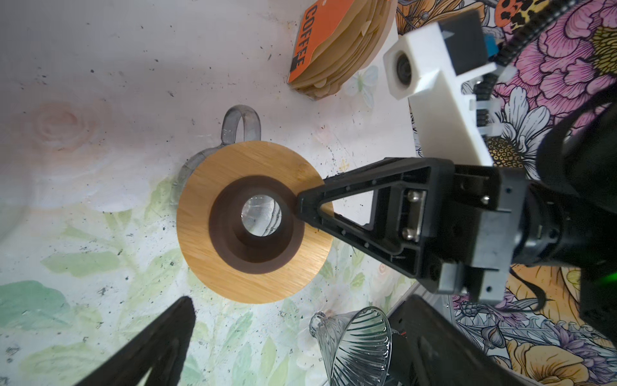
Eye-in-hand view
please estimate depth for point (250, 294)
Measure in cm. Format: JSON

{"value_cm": 14.3}

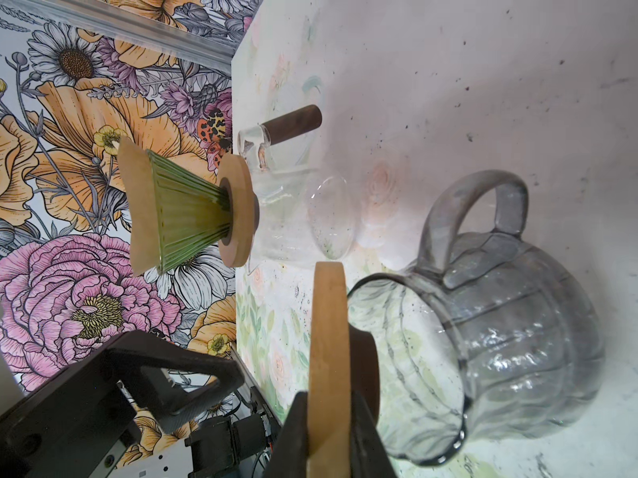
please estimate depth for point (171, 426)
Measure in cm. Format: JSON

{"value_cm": 17.2}

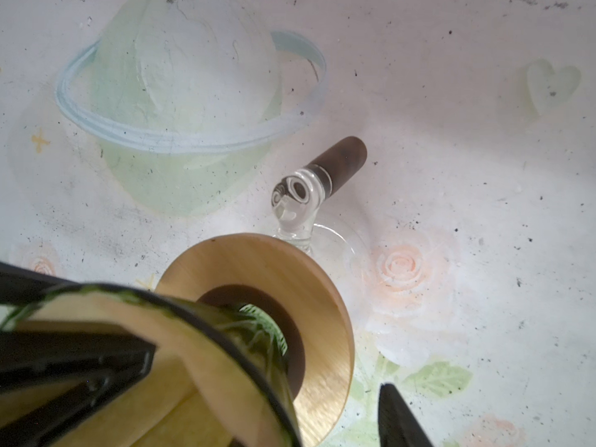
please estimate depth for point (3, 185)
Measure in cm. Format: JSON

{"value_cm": 35.2}

